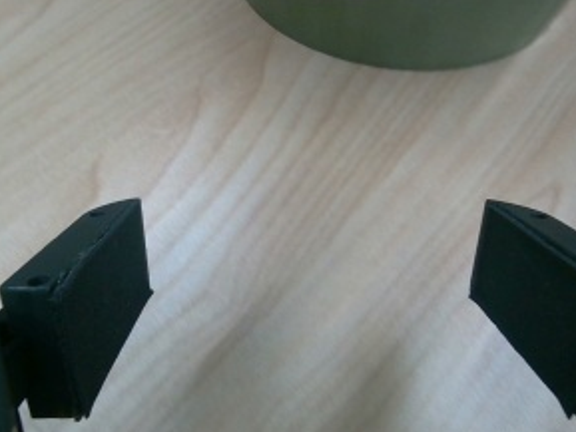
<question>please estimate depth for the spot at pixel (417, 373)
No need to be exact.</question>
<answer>5 inches</answer>
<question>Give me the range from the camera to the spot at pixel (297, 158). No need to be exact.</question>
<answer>6 inches</answer>
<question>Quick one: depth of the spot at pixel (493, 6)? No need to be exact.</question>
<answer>6 inches</answer>
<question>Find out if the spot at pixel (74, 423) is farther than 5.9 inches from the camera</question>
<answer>No</answer>
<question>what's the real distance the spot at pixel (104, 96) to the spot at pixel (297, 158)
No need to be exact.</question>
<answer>3 inches</answer>
